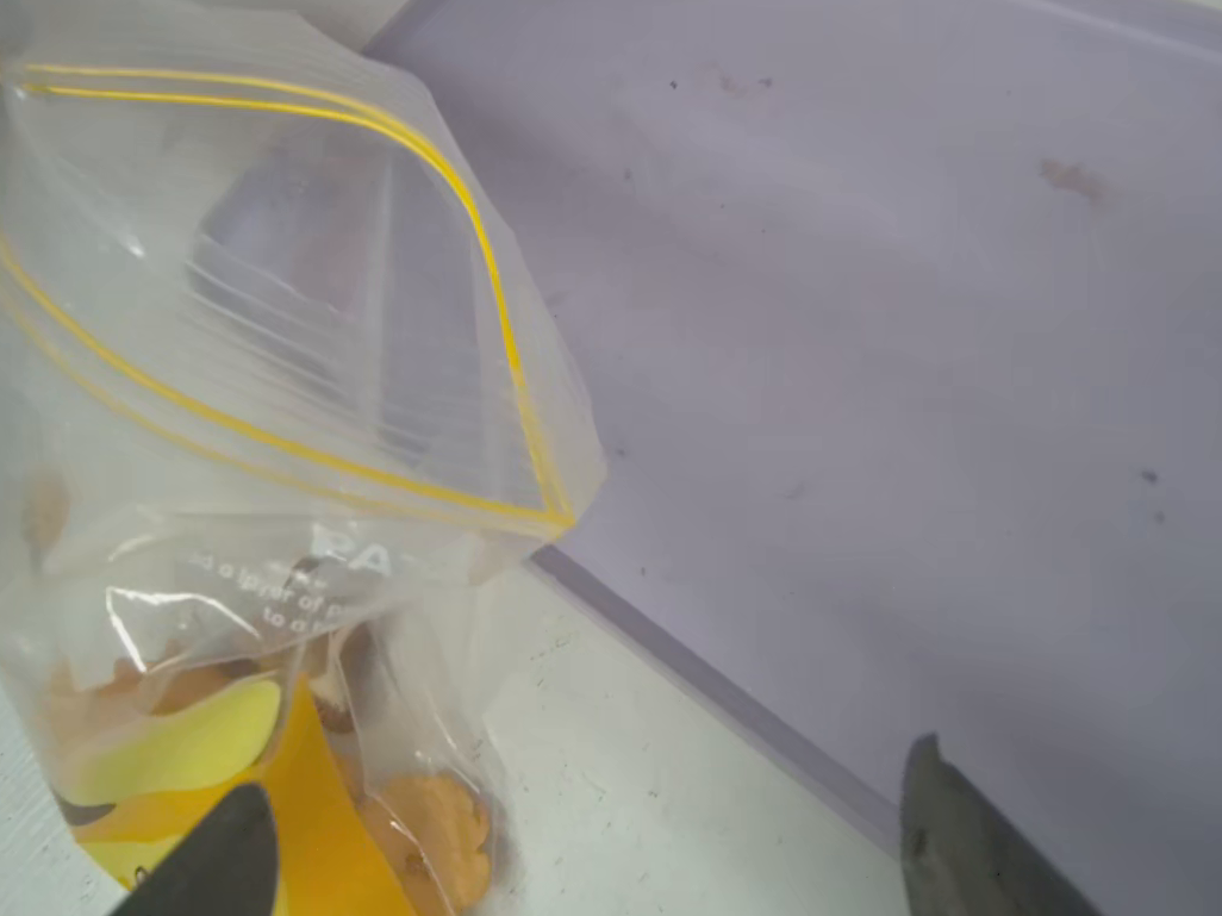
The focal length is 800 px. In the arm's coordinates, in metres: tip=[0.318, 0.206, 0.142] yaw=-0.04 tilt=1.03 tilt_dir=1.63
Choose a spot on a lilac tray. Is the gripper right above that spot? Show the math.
Lilac tray: at (1047, 286)
Where the gripper would land: (600, 862)
Offset right in the picture: about 0.147 m
Offset up in the picture: about 0.147 m
Picture right, in the arm's axes = (cos(yaw), sin(yaw)) = (cos(-0.04), sin(-0.04)) = (0.999, -0.040)
Picture up, in the arm's axes = (-sin(yaw), cos(yaw)) = (0.040, 0.999)
Move = offset right * picture right + offset up * picture up = 0.147 * (0.999, -0.040) + 0.147 * (0.040, 0.999) = (0.153, 0.141) m
Target = tip + move = (0.318, 0.206) + (0.153, 0.141) = (0.471, 0.347) m
Distance to move = sqrt(0.153^2 + 0.141^2) = 0.208 m
Lined up (within 0.02 m)? 0.208 >= 0.02, so no
